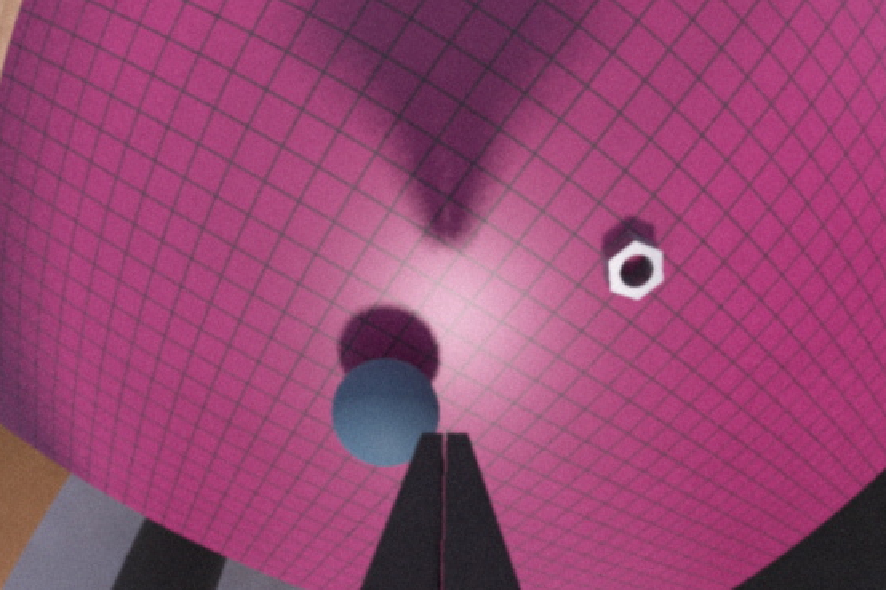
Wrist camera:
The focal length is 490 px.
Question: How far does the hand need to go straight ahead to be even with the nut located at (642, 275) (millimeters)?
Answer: Close to 60 mm.

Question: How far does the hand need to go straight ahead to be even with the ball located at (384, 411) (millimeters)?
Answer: Close to 30 mm.

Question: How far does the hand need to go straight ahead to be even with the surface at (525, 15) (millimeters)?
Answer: Close to 62 mm.

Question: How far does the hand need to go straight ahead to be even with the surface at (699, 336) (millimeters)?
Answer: Close to 65 mm.

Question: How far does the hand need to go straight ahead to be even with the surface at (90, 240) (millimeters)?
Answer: Close to 63 mm.

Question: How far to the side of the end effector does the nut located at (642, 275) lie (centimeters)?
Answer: It's 6.9 cm to the right.

